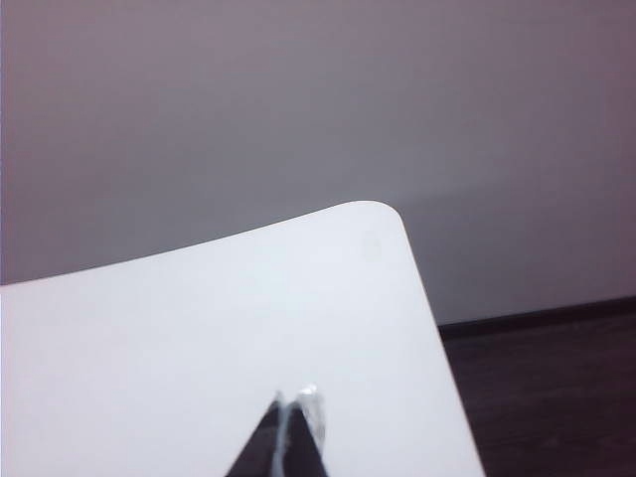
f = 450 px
which is nearer, point (x=82, y=61) or point (x=434, y=404)
Tell me briefly. Point (x=434, y=404).
which is nearer, point (x=561, y=215) or point (x=611, y=283)
Tell me briefly. Point (x=561, y=215).
which is nearer, point (x=146, y=390) or point (x=512, y=170)
Tell me briefly. Point (x=146, y=390).
what is distance of point (x=103, y=188) to the camera
Tell me briefly. Close to 815 millimetres.
How far does point (x=434, y=404) sit from point (x=561, y=215)? Tell me briefly. Straight line: 760 millimetres.
